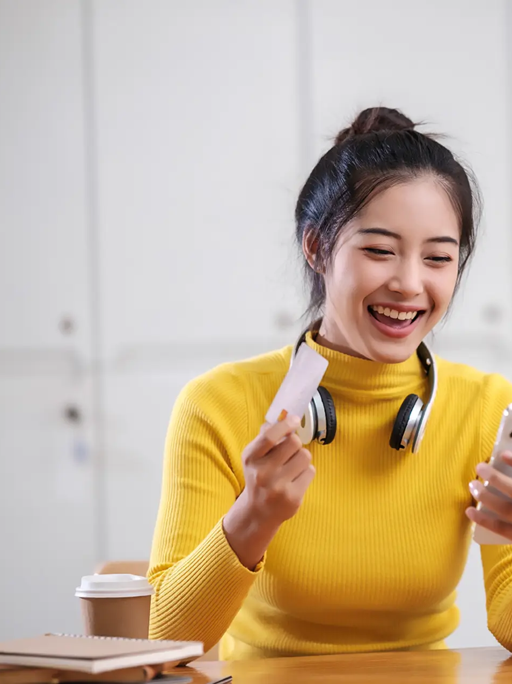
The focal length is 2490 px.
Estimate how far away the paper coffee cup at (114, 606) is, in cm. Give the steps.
Edges: (75, 592), (153, 592)
True size ≈ 8.5 cm
Apparent size = 153 − 75 = 78 px
Depth = focal length × true size ÷ apparent size = 2490 × 8.5 ÷ 78 = 271.3 cm
